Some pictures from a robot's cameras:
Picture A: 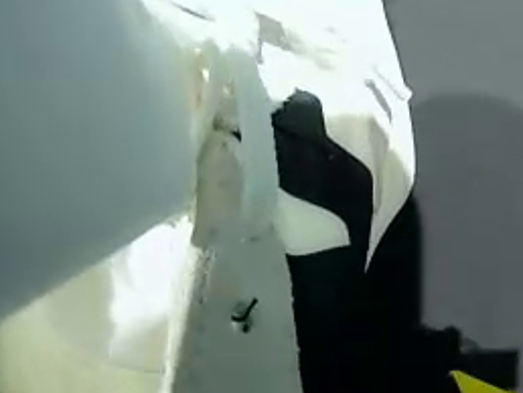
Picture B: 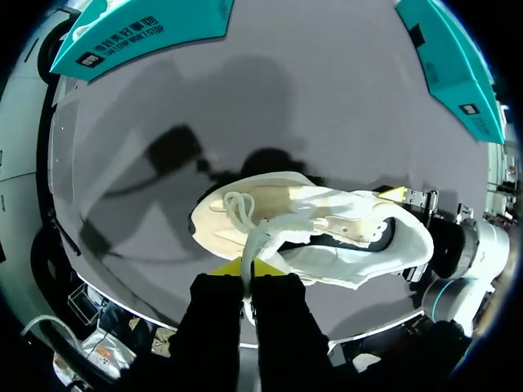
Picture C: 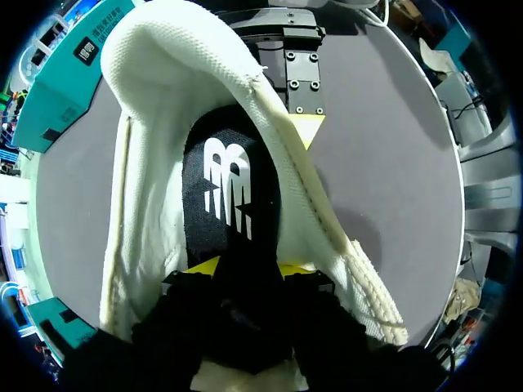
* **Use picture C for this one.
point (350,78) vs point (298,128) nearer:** point (298,128)
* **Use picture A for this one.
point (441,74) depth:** 6 inches
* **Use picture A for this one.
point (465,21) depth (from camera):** 6 inches
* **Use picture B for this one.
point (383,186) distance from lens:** 8 inches
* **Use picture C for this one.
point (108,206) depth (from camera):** 6 inches
